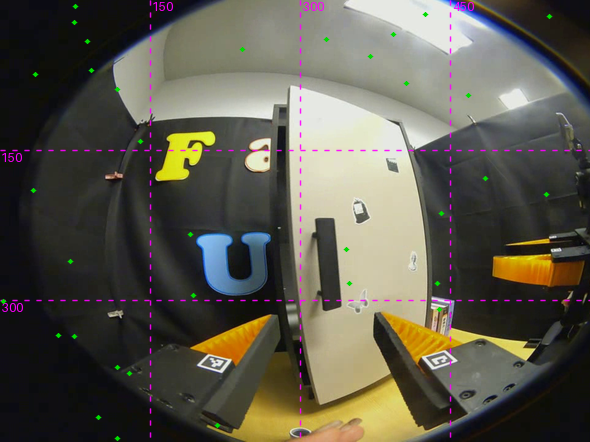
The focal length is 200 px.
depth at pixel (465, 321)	62 cm
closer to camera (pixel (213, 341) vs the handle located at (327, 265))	pixel (213, 341)
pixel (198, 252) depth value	75 cm
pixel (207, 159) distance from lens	84 cm
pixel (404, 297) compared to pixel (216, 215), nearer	pixel (404, 297)
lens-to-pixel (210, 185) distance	82 cm
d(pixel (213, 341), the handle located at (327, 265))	13 cm
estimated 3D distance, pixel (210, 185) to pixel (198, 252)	34 cm
